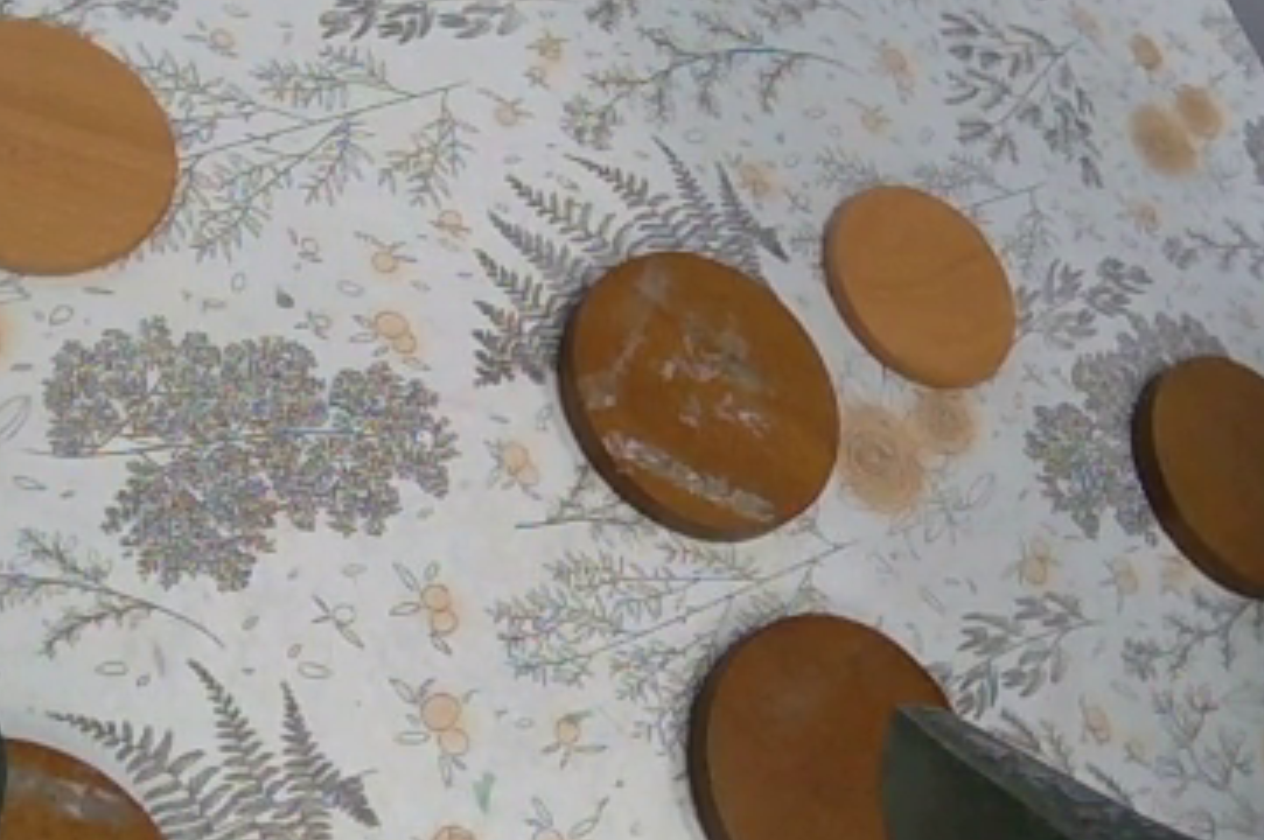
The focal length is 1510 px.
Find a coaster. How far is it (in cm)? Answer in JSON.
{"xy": [702, 400], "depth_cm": 52.8}
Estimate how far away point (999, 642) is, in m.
0.56
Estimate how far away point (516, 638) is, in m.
0.48
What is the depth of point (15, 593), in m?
0.42
